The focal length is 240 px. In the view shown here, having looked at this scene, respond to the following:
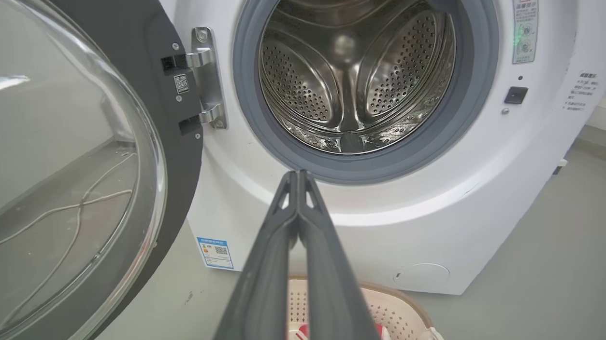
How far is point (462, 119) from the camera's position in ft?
1.08

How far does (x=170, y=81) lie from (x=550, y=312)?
2.902 feet

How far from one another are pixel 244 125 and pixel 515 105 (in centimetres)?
38.3

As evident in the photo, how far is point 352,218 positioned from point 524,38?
0.35m

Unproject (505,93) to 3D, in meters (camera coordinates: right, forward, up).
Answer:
(0.265, 0.301, 0.101)

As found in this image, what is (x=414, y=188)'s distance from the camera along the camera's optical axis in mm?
406

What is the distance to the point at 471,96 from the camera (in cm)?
30.8

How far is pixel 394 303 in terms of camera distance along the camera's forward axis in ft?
1.41

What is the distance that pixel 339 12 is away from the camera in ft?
1.91

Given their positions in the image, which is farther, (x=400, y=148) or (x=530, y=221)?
(x=530, y=221)

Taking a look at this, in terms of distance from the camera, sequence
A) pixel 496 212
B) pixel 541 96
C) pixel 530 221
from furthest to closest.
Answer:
pixel 530 221 → pixel 496 212 → pixel 541 96

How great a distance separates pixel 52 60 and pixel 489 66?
0.45 meters

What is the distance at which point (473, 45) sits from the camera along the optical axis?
0.906 feet

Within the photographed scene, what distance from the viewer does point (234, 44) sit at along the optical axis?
308mm

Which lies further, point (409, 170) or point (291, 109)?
point (291, 109)

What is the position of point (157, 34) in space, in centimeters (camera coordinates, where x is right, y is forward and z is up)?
(-15.2, 23.9, 14.1)

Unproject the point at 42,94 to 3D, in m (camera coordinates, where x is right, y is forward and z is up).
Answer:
(-0.213, 0.182, 0.062)

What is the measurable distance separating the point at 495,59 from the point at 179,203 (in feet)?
1.47

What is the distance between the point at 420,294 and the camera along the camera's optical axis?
22.26 inches

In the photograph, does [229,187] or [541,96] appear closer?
[541,96]

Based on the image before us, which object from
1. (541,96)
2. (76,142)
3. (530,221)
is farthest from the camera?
(530,221)

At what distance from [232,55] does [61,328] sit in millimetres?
342

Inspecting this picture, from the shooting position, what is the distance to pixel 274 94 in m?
0.74
